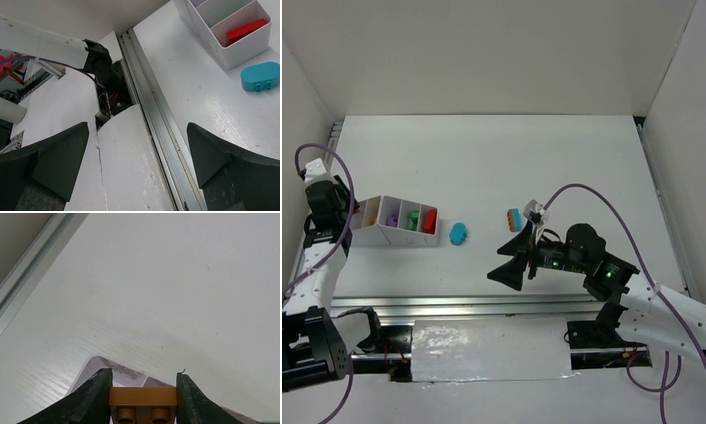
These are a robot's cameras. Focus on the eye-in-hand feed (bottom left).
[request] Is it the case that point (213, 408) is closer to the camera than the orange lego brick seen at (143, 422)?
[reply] yes
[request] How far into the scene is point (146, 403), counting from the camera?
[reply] ~12.7 cm
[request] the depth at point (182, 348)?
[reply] ~31.6 cm
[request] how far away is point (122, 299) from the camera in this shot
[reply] ~33.0 cm
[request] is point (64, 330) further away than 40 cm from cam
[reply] no
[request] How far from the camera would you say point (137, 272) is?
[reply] ~34.4 cm
